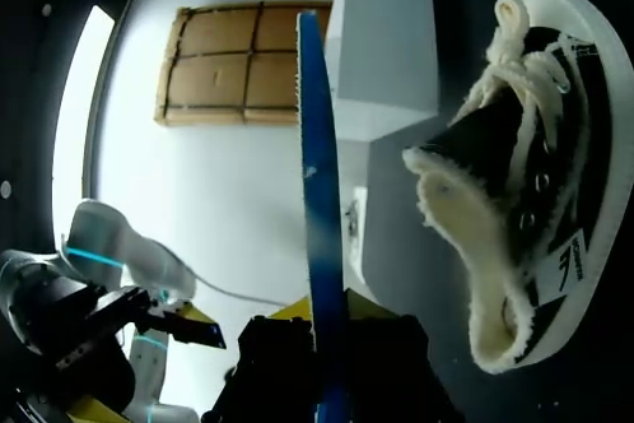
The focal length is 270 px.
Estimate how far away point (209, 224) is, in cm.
150.1
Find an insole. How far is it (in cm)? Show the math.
Position in the image: (316, 149)
Edges: (306, 244), (342, 242)
Apparent size = √((342 − 306)² + (244 − 242)²) = 36 px
Physical size ≈ 1.0 cm
Depth = focal length × physical size ÷ apparent size = 270 × 1.0 ÷ 36 = 7.5 cm
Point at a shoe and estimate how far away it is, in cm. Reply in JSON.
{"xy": [539, 187], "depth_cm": 8.9}
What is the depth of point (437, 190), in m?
0.160
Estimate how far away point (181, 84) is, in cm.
133.0
